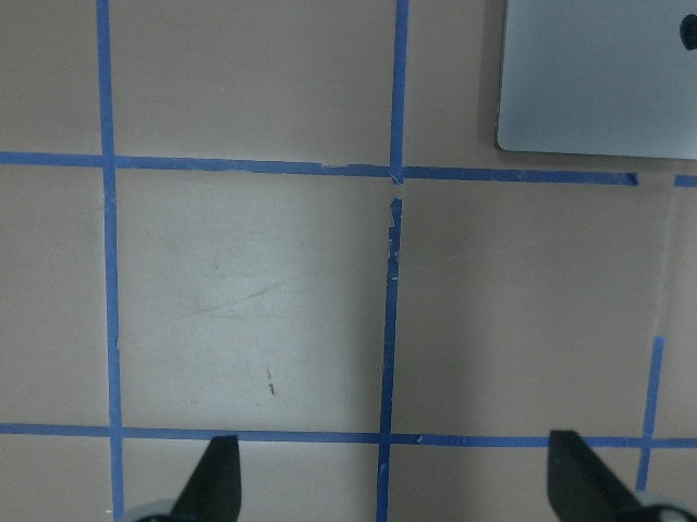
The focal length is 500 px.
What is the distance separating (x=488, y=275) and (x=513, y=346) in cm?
6.8

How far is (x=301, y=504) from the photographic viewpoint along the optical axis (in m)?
0.467

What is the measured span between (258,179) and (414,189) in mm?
131

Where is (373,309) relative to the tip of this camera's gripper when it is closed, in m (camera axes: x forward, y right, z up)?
(0.280, 0.006, 0.017)

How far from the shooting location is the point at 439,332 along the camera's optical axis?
1.459 ft

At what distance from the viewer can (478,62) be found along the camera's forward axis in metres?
0.411

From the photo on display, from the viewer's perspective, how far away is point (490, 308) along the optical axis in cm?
44.2

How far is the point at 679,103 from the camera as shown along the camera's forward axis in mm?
413

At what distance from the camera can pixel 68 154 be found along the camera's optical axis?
0.416 metres

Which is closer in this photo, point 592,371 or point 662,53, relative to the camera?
point 662,53

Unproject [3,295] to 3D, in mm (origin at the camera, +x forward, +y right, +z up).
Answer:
(433, -299, -28)

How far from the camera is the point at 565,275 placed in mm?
438

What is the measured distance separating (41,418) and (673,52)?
62.3 cm

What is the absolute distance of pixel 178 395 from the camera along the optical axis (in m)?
0.450

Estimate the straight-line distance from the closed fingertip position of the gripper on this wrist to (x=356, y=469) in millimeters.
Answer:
330

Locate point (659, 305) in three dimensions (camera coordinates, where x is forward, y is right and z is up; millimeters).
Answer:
(444, 271, -37)

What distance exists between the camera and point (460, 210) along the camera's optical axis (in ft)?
1.407

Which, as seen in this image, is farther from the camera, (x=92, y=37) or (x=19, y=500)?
(x=19, y=500)

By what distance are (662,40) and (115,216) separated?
472 millimetres

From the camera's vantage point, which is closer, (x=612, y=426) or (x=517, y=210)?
(x=517, y=210)

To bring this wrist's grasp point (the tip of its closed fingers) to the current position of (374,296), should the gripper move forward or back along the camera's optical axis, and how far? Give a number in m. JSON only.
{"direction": "forward", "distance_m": 0.279}

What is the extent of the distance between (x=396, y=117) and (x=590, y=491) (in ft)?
1.134

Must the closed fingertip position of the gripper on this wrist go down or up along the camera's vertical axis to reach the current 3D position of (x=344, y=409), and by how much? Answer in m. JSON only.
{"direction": "down", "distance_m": 0.074}

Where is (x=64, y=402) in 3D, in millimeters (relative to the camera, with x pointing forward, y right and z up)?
(449, -255, -125)

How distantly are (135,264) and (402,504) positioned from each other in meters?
0.324
